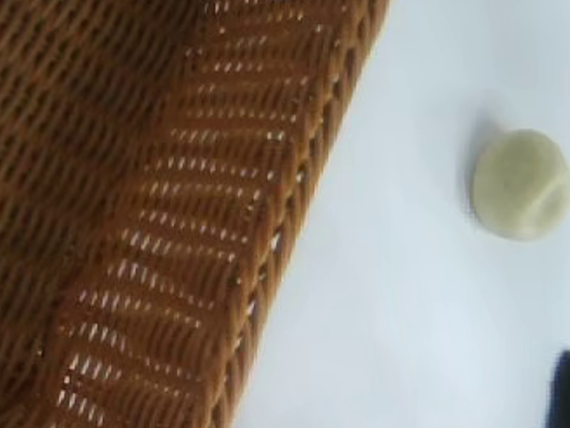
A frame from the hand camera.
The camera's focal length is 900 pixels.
**Question:** Is the gap between the camera and the surface at (238, 162) smaller than 30 in?
**Answer:** yes

**Question:** Which is further into the scene, the pastry @ (520, 181) or the surface at (134, 301)?
**Answer:** the pastry @ (520, 181)

**Question:** the depth at the surface at (136, 416)?
**Answer:** 11.2 in

**Question:** Please report the distance between the lens and the surface at (431, 181).
**Answer:** 19.2 in

**Question:** what depth is the surface at (125, 341) at
**Answer:** 12.1 in

**Question:** Please report the distance between the lens and the surface at (490, 225).
**Answer:** 20.1 in

**Question:** Range to the surface at (377, 94)?
**Answer:** 18.1 in

